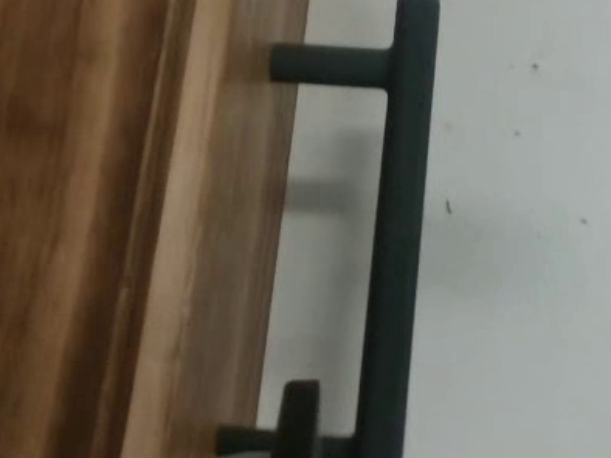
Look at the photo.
Relative to the camera, the handle bar @ <393, 225> sits at a depth of 293mm.
Relative to the camera, pixel <324, 303> sits at a depth of 359mm.
Relative to the camera, pixel <486, 311> sits at a depth of 352mm.
Relative to the camera, pixel <326, 81> sits at a depth of 315mm.
Relative to the camera, pixel <301, 416> sits at a depth of 156mm.
